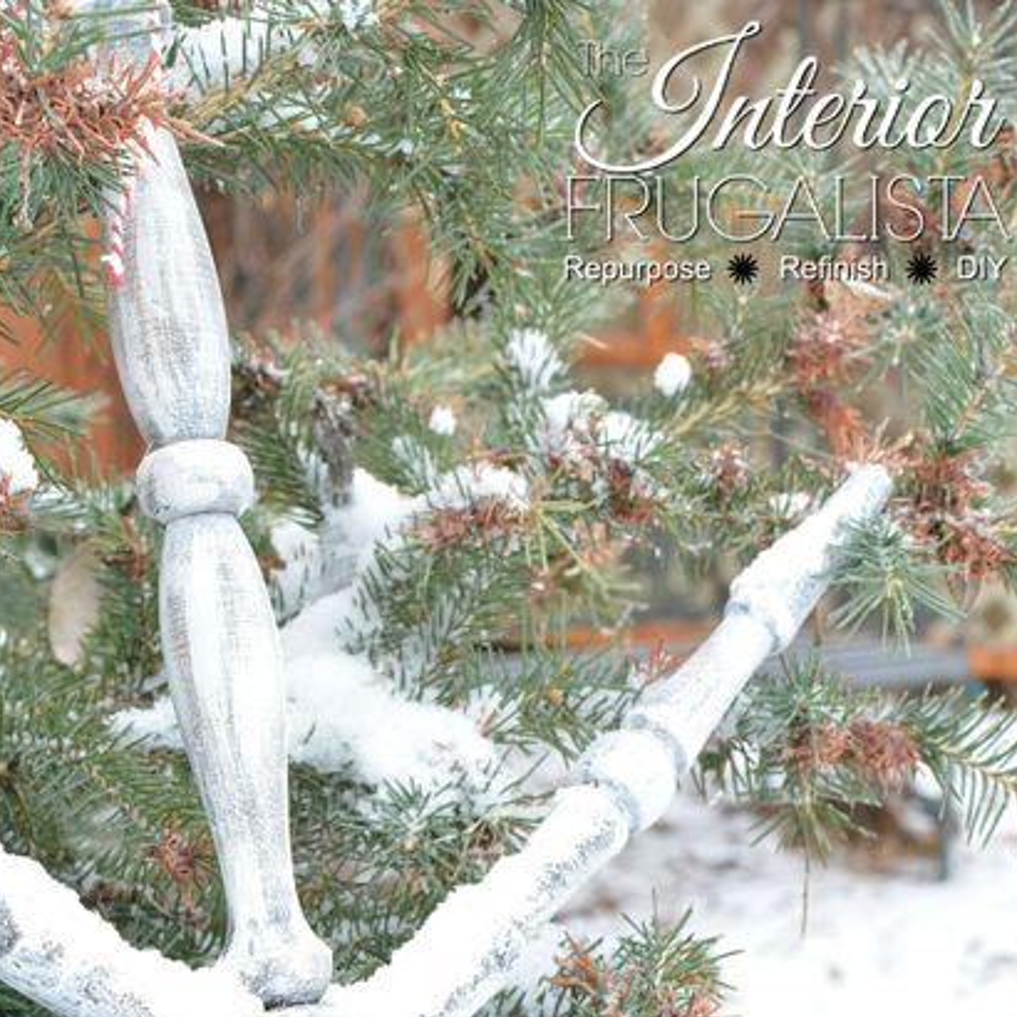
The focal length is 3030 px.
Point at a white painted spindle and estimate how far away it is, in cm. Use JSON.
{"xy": [212, 566], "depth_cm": 94.3}
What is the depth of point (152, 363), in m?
0.944
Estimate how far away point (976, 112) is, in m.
1.143
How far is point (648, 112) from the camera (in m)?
1.227
